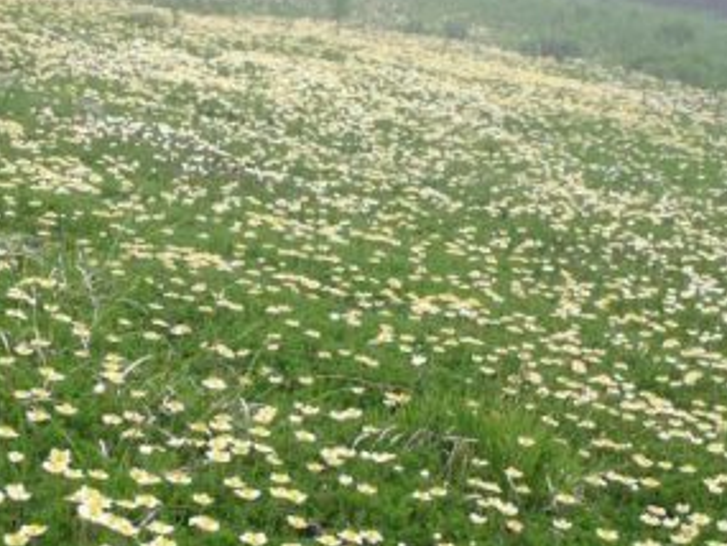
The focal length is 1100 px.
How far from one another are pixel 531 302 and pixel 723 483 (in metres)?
3.22

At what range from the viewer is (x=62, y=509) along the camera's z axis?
4879 millimetres

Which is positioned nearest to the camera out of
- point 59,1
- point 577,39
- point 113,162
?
point 113,162

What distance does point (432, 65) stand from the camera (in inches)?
880

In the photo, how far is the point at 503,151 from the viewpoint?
15.7 metres

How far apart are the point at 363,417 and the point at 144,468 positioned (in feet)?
5.17

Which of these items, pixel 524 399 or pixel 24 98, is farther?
pixel 24 98

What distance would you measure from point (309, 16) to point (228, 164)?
52.2ft

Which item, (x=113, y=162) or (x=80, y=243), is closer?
(x=80, y=243)

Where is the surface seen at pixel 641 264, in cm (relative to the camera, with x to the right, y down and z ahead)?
(279, -9, 1154)

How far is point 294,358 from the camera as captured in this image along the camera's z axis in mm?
7224

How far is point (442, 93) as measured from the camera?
63.6ft

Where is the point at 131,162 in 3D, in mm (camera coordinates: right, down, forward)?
(-2461, -1179, 11522)

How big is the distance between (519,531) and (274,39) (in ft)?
58.5

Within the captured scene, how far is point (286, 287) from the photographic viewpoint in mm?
8633

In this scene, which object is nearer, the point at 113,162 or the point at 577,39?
the point at 113,162

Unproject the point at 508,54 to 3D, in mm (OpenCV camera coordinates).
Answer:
(3339, -5073, 26242)

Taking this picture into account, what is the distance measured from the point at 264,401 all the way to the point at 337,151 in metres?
7.86

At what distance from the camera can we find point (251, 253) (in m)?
9.35

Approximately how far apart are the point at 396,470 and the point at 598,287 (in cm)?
514

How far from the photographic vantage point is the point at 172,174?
37.5ft

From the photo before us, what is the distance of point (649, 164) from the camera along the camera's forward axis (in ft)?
54.3

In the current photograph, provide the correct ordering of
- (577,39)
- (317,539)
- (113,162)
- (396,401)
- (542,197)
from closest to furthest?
(317,539), (396,401), (113,162), (542,197), (577,39)
